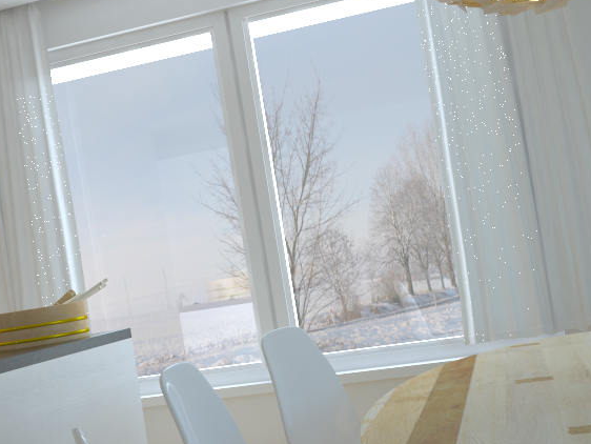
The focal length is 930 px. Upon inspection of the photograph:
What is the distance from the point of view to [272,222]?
4741mm

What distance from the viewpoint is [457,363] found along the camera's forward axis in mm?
2861

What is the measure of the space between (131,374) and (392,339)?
1479 millimetres

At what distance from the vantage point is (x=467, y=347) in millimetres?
4529

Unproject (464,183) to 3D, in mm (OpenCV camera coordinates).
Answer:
(787, -180, 4435)

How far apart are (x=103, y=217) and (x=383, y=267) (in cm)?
153

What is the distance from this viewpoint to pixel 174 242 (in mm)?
4891

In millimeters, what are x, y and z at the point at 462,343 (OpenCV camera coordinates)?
(795, 582, 4535)

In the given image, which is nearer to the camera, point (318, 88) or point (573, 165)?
point (573, 165)

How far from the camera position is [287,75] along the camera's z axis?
4769mm

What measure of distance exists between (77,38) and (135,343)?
1666mm

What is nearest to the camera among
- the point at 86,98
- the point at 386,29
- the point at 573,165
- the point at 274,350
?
the point at 274,350

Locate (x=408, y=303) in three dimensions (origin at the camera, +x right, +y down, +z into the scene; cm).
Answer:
(55, 40, 462)

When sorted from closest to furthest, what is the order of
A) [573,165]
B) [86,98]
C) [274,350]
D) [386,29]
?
[274,350], [573,165], [386,29], [86,98]

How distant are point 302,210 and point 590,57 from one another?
1.53 meters

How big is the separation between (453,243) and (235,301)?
45.6 inches

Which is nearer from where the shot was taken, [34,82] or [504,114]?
[504,114]

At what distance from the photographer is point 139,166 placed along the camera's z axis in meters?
4.94

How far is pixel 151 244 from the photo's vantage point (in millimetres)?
4916

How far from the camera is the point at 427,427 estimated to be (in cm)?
192

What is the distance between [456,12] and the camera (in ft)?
14.5

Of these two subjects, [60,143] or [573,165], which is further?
[60,143]

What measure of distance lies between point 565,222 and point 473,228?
403 millimetres
